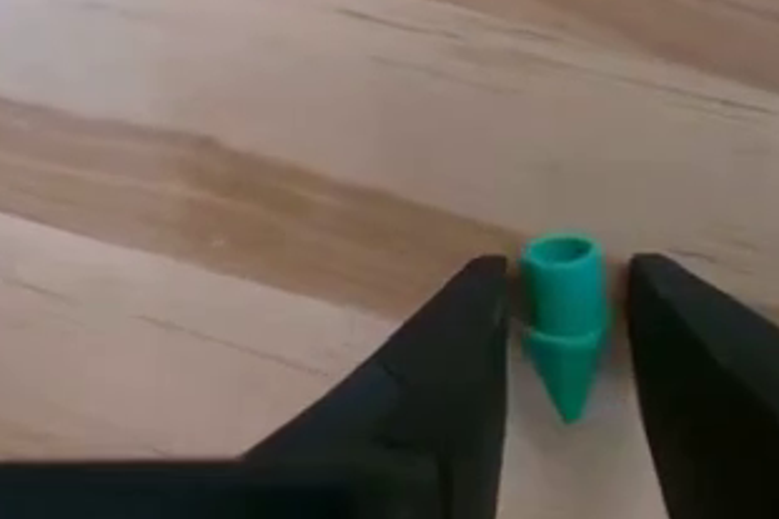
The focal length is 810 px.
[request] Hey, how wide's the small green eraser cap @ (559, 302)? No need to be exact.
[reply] 1 cm
